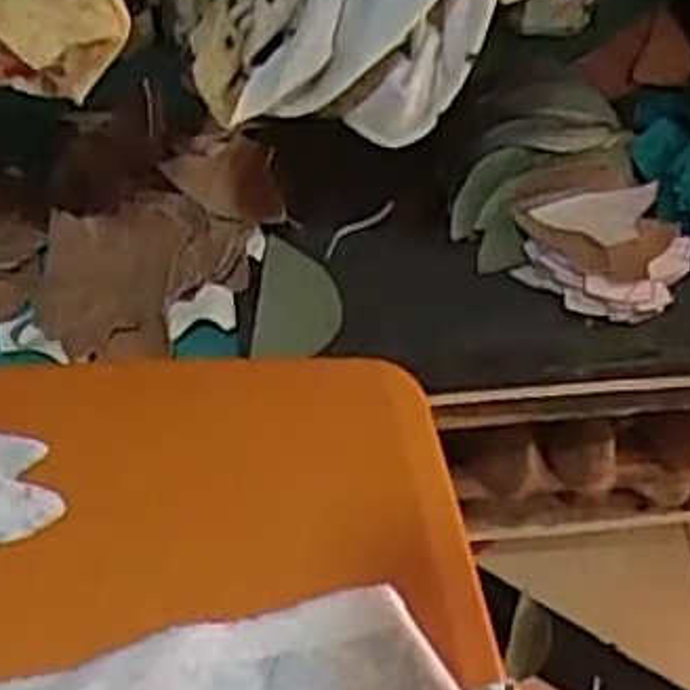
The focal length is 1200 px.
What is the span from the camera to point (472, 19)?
0.568 metres

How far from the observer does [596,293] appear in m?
0.729

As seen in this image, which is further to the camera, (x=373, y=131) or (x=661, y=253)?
(x=661, y=253)

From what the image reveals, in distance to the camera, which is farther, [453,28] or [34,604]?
[34,604]

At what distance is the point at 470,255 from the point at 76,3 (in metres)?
0.334

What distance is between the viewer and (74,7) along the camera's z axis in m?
0.516

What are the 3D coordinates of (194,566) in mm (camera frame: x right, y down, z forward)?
(-79, 116, 632)

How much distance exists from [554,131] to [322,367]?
26.6 cm

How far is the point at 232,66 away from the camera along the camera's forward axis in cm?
56.0

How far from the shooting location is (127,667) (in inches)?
19.01

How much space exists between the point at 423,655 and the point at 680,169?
422mm

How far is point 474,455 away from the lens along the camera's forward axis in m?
0.885

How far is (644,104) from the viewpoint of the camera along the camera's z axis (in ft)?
2.775

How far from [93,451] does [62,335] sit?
0.146 m

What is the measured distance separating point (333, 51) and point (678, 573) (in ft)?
3.022

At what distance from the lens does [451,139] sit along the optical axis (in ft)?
2.586

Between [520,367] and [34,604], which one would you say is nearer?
[34,604]

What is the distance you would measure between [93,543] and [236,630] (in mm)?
146

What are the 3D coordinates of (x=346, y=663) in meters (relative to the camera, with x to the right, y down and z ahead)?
(0.000, 0.129, 0.493)

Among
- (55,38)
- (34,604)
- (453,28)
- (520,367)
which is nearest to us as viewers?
(55,38)

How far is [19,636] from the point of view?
626mm

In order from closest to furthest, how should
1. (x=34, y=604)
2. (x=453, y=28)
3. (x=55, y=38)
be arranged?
(x=55, y=38) → (x=453, y=28) → (x=34, y=604)

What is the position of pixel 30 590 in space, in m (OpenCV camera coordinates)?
(-0.162, 0.126, 0.623)
